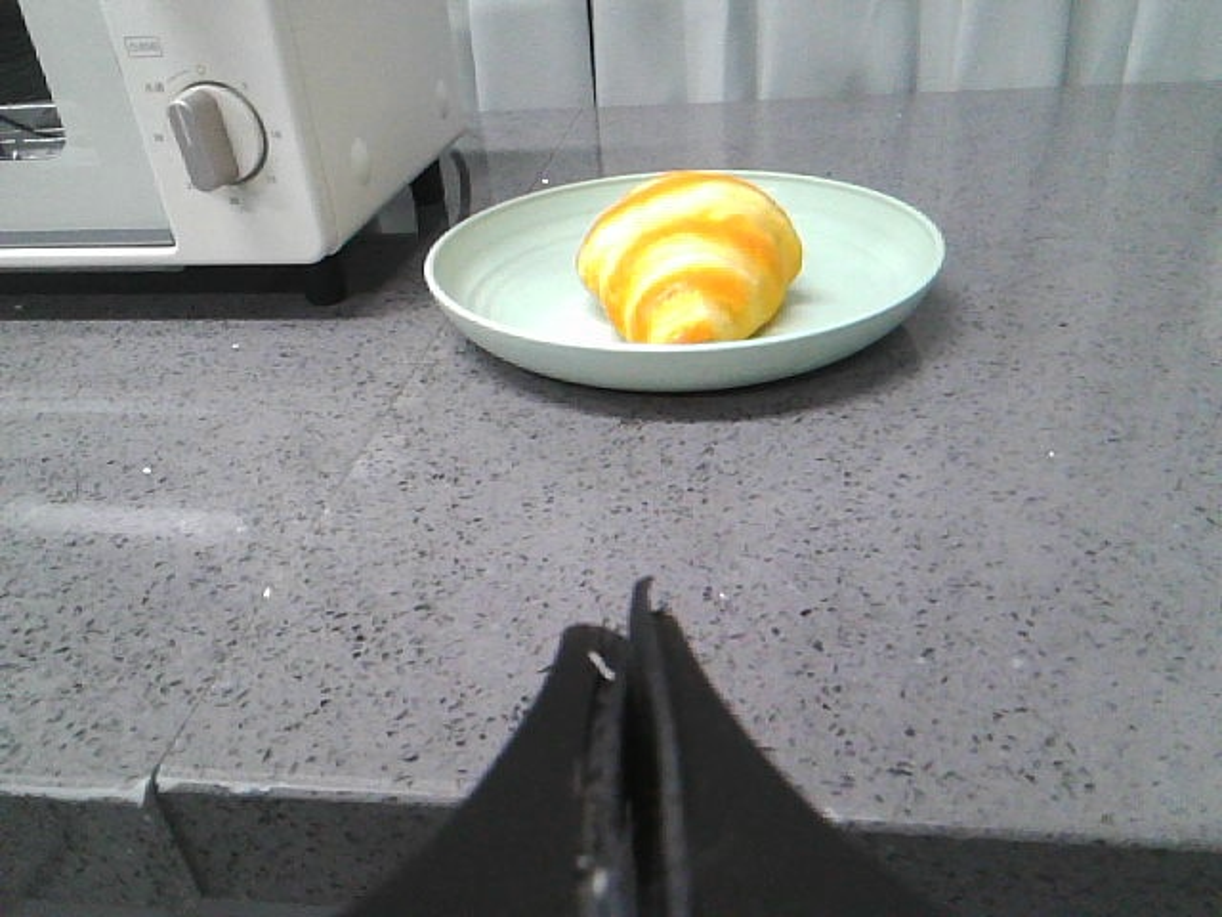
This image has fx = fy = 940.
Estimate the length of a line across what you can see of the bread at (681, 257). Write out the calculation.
Real size ≈ 8.3 cm
Edges: (577, 257), (800, 257)
Size in pixels = 800 - 577 = 223 px
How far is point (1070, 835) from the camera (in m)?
0.168
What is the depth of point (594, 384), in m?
0.315
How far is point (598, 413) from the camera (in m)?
0.311
